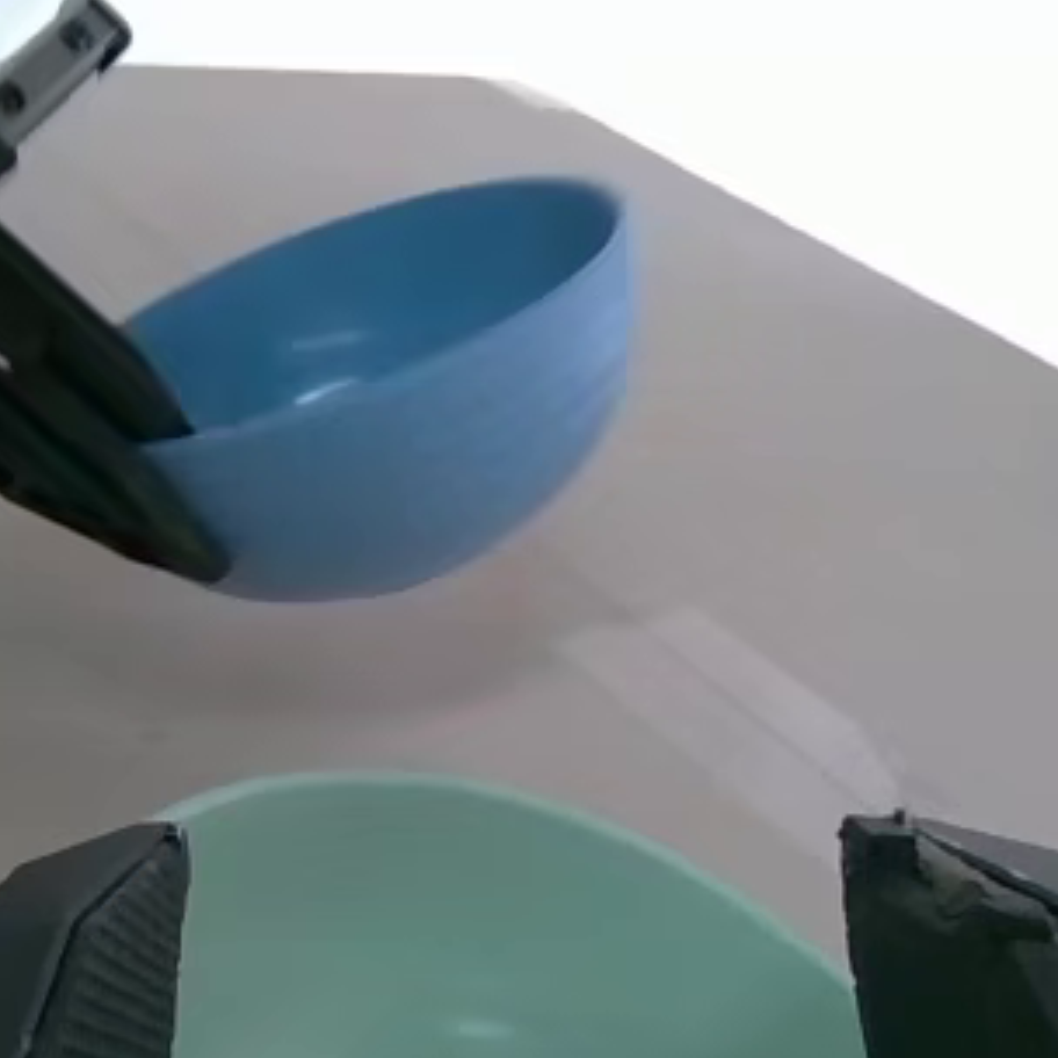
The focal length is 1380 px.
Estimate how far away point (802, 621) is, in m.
0.427
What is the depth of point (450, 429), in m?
0.251
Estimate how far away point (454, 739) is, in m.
0.332
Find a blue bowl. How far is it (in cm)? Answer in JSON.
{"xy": [391, 429], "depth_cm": 24.8}
